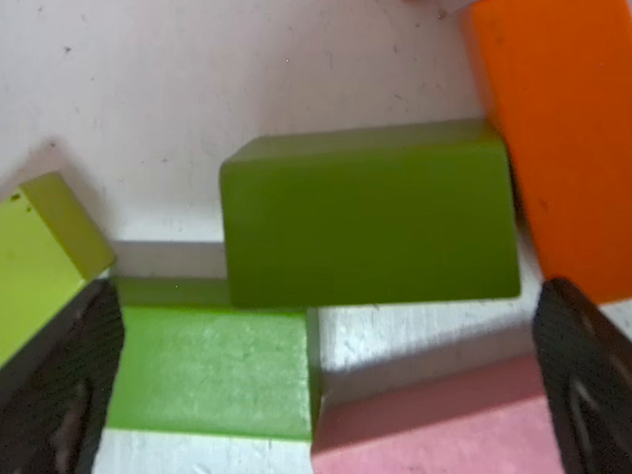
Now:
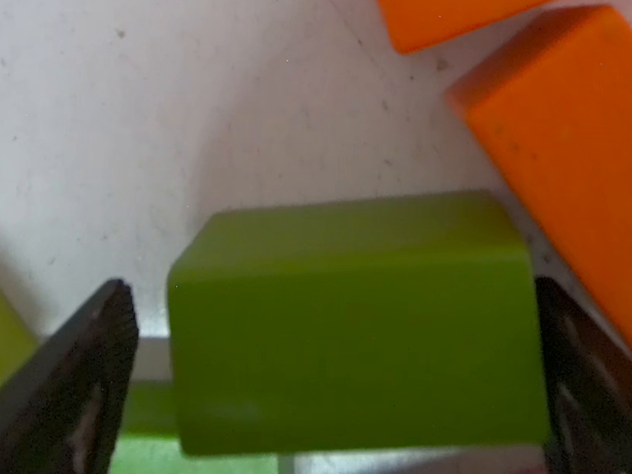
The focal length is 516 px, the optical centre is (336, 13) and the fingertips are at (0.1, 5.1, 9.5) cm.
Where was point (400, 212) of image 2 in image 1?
[407, 133]
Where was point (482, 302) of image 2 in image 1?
[467, 188]
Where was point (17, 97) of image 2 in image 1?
[94, 45]
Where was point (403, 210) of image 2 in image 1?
[409, 132]
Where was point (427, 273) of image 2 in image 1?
[424, 165]
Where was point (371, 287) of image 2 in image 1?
[380, 177]
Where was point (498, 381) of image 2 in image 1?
[478, 251]
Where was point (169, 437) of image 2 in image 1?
[219, 310]
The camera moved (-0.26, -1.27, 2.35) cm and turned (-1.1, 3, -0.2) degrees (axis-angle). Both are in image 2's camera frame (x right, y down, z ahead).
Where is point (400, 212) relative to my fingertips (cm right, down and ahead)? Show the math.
Match in image 1: (407, 133)
Lens distortion: small
Corrected for the turn = (407, 133) rotated by (1.1, -3, 0.2) degrees = (379, 122)
Disparity in y = 122 - 212 = -90 px
Pixels from centre = 122 - 13 = 109 px
Depth = (focal length × move down - pixels from centre × move ahead) / disparity = (516 × (-1.27) - 109 × 2.35) / (-90) = (-655.32 - 256.15) / (-90) = -911.47 / (-90) = 10.1 cm
Right of the camera ≈ 1.3 cm
Down from the camera ≈ 3.6 cm
Offset = (right, down, depth) - fingertips = (1.3, 3.6, 10.1) - (0.1, 5.1, 9.5) = (1.2, -1.5, 0.6) cm
Between the fingers? maybe
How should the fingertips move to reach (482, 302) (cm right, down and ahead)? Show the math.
Match in image 1: (467, 188)
Lens distortion: small
Corrected for the turn = (467, 188) rotated by (1.1, -3, 0.2) degrees = (437, 175)
Disparity in y = 175 - 302 = -127 px
Pixels from centre = 175 - 13 = 162 px
Depth = (focal length × move down - pixels from centre × move ahead) / disparity = (516 × (-1.27) - 162 × 2.35) / (-127) = (-655.32 - 380.7) / (-127) = -1036.02 / (-127) = 8.2 cm
Right of the camera ≈ 2.3 cm
Down from the camera ≈ 4.3 cm
Offset = (right, down, depth) - fingertips = (2.3, 4.3, 8.2) - (0.1, 5.1, 9.5) = (2.2, -0.8, -1.3) cm
Between the fingers? maybe
